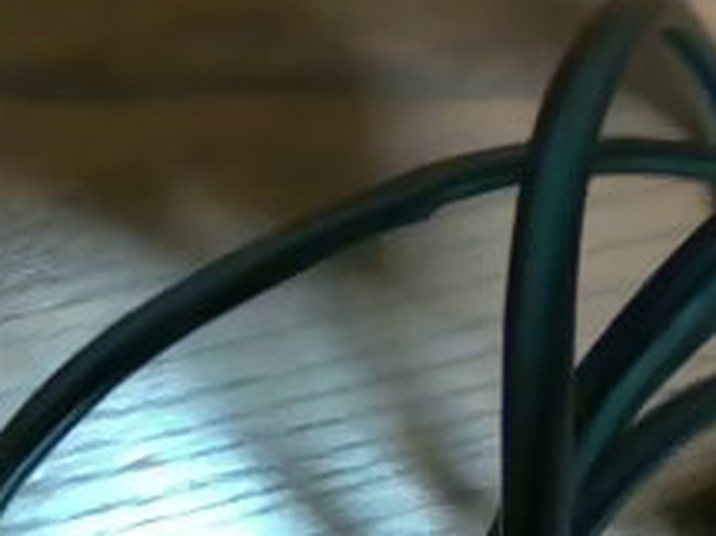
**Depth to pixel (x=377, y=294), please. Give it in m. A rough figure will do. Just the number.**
0.14

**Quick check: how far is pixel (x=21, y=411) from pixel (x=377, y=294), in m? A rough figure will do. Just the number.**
0.05

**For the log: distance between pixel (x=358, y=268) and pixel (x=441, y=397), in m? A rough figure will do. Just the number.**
0.02

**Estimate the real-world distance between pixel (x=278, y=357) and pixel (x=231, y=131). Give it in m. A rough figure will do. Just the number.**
0.03

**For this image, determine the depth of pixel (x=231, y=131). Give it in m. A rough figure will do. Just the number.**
0.13

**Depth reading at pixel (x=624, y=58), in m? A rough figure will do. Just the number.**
0.14

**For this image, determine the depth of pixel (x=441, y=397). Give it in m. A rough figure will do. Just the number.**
0.15

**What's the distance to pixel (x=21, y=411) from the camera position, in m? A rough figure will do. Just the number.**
0.14

